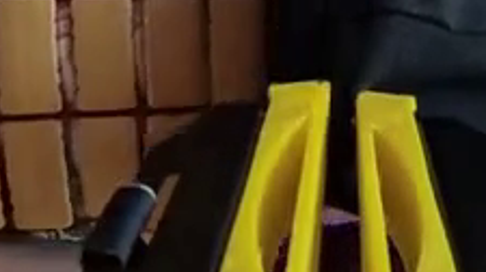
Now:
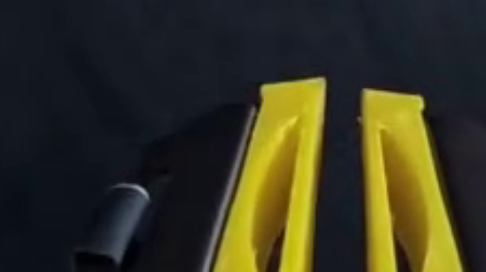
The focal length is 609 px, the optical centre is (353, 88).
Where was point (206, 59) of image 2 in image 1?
out of view
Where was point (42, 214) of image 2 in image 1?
out of view
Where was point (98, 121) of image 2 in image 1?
out of view
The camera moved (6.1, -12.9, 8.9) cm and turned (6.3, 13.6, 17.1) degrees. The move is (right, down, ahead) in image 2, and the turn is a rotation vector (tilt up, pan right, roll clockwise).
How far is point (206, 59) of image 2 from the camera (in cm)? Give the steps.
Same point in image 1: out of view, so can't triangulate
Estimated depth: about 25.6 cm
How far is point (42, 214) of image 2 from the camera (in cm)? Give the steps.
Same point in image 1: out of view, so can't triangulate
Estimated depth: about 19.9 cm
